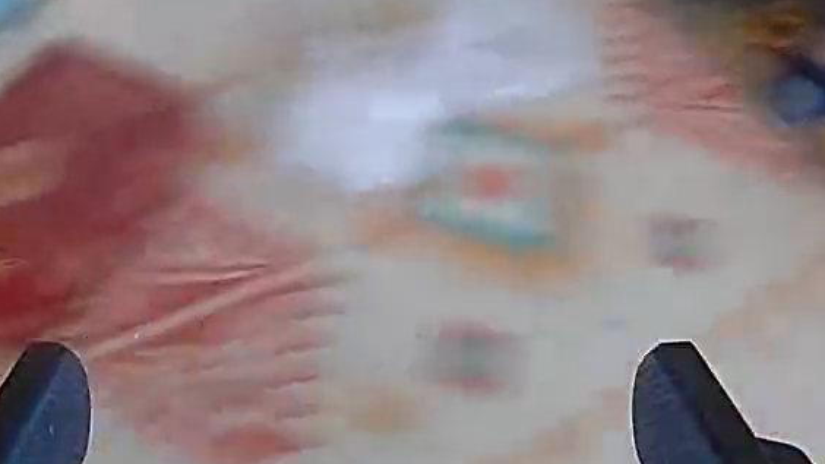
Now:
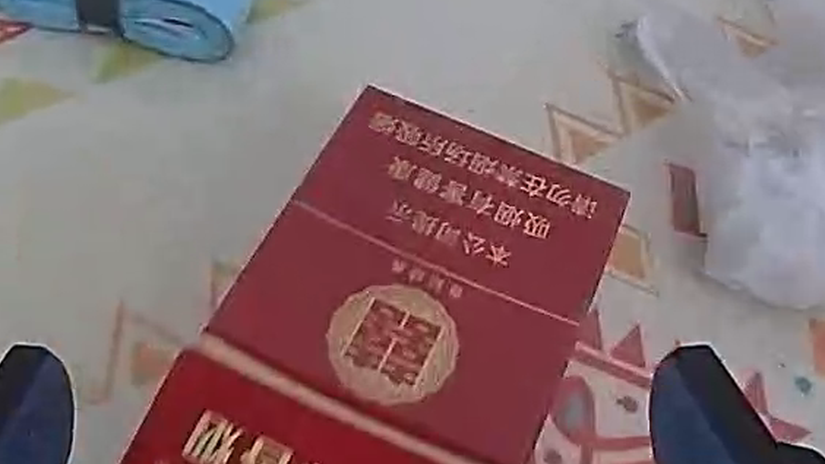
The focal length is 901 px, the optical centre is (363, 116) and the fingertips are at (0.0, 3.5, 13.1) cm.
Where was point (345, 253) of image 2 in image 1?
[6, 125]
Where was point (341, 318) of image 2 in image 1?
out of view
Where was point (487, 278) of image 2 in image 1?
[83, 142]
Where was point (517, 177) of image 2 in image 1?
[134, 86]
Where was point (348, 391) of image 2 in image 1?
out of view
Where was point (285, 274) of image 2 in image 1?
out of view
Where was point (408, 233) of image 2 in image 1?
[47, 116]
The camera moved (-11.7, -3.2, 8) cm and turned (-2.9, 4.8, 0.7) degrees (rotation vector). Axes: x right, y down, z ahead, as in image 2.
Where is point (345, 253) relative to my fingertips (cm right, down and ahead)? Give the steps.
Match in image 1: (6, 125)
Lens distortion: large, but it mostly cancels out here
With the camera's turn undone = (6, 125) rotated by (2.9, -4.8, -0.7) degrees = (-85, 84)
Shift in x = -85 − 345 = -430 px
Pixels from centre = -85 − 363 = -448 px
Depth = (focal length × move right − pixels from centre × move ahead) / shift = (901 × (-11.7) − (-448) × 8) / (-430) = (-10541.7 − (-3584)) / (-430) = -6957.7 / (-430) = 16.2 cm
Right of the camera = (x − centre x) × depth / focal length = (345 − 363) × 16.2 / 901 = -0.3 cm
Down from the camera = (y − centre y) × depth / focal length = (253 − 116) × 16.2 / 901 = 2.5 cm
Offset = (right, down, depth) − fingertips = (-0.3, 2.5, 16.2) − (0.0, 3.5, 13.1) = (-0.3, -1.0, 3.1) cm
Would closing now pinch that exact spot? no
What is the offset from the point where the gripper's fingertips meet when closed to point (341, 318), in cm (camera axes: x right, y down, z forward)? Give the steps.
Match in image 1: out of view, so can't triangulate
Depth ≈ 14.3 cm
Right of the camera = (x − centre x) × depth / focal length = (341 − 363) × 14.3 / 901 = -0.3 cm
Down from the camera = (y − centre y) × depth / focal length = (318 − 116) × 14.3 / 901 = 3.2 cm
Offset = (right, down, depth) − fingertips = (-0.3, 3.2, 14.3) − (0.0, 3.5, 13.1) = (-0.3, -0.3, 1.2) cm
Would closing now pinch that exact spot? maybe
